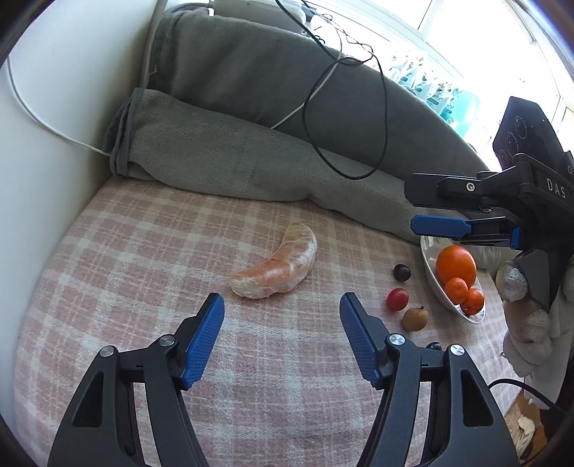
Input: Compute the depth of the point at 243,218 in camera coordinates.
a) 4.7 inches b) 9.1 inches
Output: b) 9.1 inches
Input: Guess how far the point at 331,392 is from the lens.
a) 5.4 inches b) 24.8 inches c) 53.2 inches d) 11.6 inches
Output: a) 5.4 inches
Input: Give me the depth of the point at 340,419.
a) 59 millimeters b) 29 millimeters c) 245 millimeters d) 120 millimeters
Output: d) 120 millimeters
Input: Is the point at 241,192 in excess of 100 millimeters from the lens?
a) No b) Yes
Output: b) Yes
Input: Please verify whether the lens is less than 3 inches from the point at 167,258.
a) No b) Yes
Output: a) No
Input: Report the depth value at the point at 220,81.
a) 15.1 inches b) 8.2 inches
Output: b) 8.2 inches
